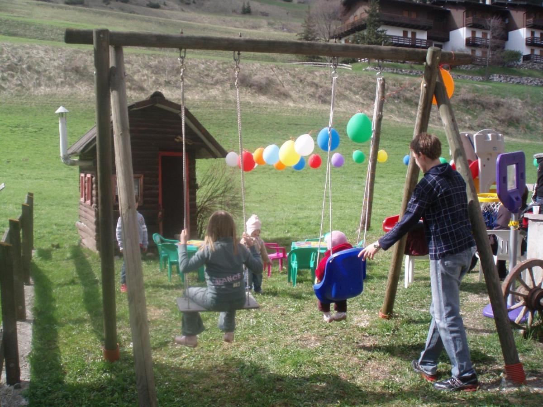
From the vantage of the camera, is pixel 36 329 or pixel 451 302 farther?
pixel 36 329

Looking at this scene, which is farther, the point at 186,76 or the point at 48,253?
the point at 186,76

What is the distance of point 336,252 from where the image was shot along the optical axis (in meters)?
4.74

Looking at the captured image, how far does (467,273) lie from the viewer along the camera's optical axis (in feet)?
26.3

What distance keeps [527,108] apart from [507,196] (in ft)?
153

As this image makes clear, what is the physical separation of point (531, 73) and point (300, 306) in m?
65.9

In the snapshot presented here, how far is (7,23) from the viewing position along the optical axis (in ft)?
159

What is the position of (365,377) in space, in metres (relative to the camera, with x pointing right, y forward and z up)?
(0.78, 4.36, -1.46)

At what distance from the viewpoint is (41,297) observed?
23.5 ft

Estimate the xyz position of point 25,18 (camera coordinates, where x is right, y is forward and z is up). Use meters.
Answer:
(-26.39, 55.91, 19.88)

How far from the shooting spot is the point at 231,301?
4.10 meters

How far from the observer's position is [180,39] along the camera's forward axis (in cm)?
432

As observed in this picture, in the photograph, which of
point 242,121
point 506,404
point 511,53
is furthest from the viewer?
point 511,53

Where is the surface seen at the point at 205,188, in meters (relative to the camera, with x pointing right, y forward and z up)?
(-1.68, 13.27, 0.37)

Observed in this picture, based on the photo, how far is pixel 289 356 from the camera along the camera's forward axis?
15.6 feet

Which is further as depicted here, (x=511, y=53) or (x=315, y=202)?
(x=511, y=53)

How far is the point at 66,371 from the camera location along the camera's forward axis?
4.56 meters

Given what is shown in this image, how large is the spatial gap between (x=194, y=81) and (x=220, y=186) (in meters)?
27.0

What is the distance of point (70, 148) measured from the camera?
11.7 m

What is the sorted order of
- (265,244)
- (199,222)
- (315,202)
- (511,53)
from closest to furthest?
(265,244) < (199,222) < (315,202) < (511,53)

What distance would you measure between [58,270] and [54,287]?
144 cm

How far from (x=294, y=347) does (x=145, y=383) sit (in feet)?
5.62

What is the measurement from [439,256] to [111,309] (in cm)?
277
